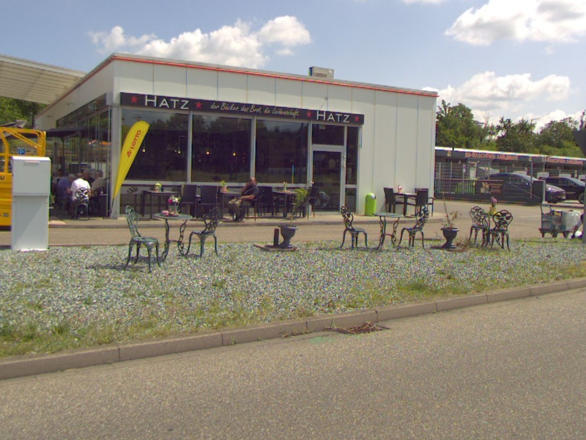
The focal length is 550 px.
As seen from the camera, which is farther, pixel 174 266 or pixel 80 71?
pixel 80 71

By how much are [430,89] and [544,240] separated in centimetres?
881

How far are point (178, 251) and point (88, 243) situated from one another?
65.0 inches

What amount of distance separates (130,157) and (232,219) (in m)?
3.27

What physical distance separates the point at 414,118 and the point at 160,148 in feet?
84.7

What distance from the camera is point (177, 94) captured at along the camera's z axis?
1573cm

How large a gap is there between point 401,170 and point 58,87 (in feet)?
53.1

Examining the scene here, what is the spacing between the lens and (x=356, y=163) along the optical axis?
19368 millimetres

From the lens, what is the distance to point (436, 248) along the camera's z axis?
36.4 ft

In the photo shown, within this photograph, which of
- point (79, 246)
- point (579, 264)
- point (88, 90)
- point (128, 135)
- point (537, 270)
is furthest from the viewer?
point (88, 90)

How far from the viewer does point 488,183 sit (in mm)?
31700

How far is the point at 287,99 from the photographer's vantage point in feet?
57.9

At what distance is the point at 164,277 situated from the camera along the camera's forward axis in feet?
23.6

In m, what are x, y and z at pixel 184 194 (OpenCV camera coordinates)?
(-3.18, -0.72, 15.85)

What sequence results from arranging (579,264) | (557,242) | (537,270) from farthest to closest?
(557,242), (579,264), (537,270)

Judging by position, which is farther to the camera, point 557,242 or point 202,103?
point 202,103

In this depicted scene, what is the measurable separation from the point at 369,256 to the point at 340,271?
4.87 ft

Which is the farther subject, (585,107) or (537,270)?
(585,107)

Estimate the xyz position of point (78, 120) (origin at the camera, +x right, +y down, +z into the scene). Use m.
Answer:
(-7.93, -3.50, 19.54)

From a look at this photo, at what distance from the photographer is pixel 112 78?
580 inches

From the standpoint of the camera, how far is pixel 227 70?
54.1 feet

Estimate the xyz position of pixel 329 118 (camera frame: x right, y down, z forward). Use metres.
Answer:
(1.17, -3.26, 18.48)

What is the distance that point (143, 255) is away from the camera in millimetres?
8341
